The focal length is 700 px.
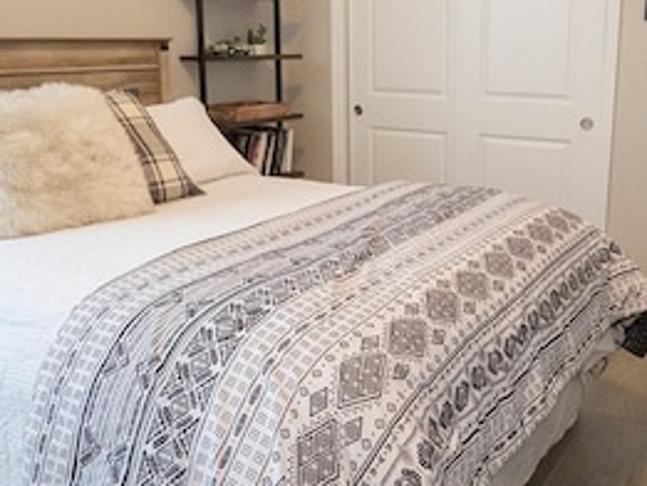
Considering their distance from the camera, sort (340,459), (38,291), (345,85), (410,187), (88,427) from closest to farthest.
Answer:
(340,459) → (88,427) → (38,291) → (410,187) → (345,85)

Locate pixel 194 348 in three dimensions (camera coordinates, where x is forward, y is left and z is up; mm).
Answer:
(1239, 211, -174)

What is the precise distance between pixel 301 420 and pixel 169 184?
4.62 ft

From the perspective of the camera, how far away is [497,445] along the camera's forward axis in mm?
1394

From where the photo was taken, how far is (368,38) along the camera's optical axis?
349 centimetres

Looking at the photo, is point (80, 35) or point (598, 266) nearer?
point (598, 266)

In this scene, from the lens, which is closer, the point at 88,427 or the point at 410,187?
the point at 88,427

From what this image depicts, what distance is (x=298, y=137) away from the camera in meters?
3.85

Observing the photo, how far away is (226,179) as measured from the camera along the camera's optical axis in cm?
267

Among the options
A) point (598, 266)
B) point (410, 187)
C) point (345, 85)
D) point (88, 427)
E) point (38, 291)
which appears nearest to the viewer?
point (88, 427)

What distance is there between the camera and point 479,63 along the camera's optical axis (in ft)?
10.4

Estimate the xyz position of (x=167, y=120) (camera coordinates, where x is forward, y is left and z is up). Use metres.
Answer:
(2.65, 0.57, 0.46)

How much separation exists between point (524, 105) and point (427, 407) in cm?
225

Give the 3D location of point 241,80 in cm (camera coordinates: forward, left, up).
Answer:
(361, 41, 85)

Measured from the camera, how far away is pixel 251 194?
2.38 m

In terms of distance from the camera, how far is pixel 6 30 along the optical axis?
101 inches

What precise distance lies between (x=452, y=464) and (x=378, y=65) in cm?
261

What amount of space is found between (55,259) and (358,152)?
7.25ft

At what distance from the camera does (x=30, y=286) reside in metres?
1.57

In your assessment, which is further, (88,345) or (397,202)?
(397,202)

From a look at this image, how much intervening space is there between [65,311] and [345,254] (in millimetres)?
581

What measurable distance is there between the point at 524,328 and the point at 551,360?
162mm

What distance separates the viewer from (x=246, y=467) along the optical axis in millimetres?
1088
